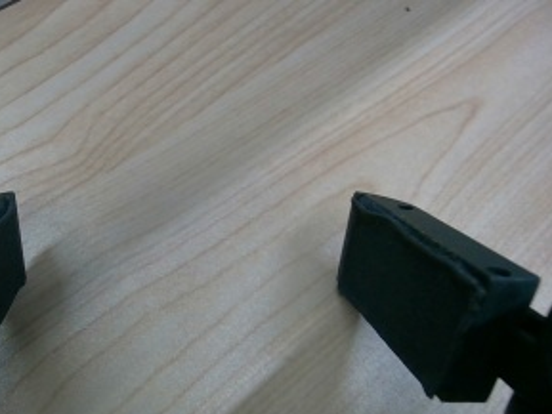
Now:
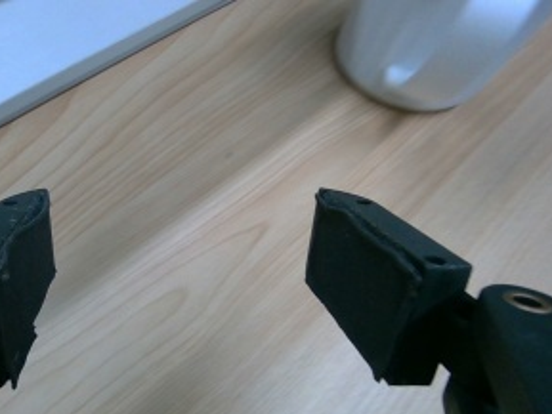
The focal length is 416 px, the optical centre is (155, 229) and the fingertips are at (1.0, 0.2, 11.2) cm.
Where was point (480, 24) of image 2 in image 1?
out of view
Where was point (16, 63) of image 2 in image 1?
out of view
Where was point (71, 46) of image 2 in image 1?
out of view
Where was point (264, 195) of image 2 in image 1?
[468, 62]
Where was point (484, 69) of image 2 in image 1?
out of view
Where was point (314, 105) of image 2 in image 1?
out of view
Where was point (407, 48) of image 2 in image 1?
out of view
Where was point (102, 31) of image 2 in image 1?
out of view
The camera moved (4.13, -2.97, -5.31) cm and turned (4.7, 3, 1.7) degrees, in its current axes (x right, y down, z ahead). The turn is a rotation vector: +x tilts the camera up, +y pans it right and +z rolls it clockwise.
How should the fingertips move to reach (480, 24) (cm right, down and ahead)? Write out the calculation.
Same point in image 1: out of view, so can't triangulate
Estimated depth ≈ 17.9 cm
Right of the camera = (x − centre x) × depth ÷ focal length = (480 − 155) × 17.9 ÷ 416 = 14.0 cm
Down from the camera = (y − centre y) × depth ÷ focal length = (24 − 229) × 17.9 ÷ 416 = -8.8 cm
From the fingertips = (right, down, depth) − fingertips = (14.0, -8.8, 17.9) − (1.0, 0.2, 11.2) = (13.0, -9.0, 6.7) cm
Would closing now pinch that exact spot? no
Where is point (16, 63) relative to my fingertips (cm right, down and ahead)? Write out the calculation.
Same point in image 1: out of view, so can't triangulate
Estimated depth ≈ 21.1 cm
Right of the camera = (x − centre x) × depth ÷ focal length = (16 − 155) × 21.1 ÷ 416 = -7.1 cm
Down from the camera = (y − centre y) × depth ÷ focal length = (63 − 229) × 21.1 ÷ 416 = -8.4 cm
From the fingertips = (right, down, depth) − fingertips = (-7.1, -8.4, 21.1) − (1.0, 0.2, 11.2) = (-8.1, -8.6, 9.9) cm
Would closing now pinch that exact spot? no
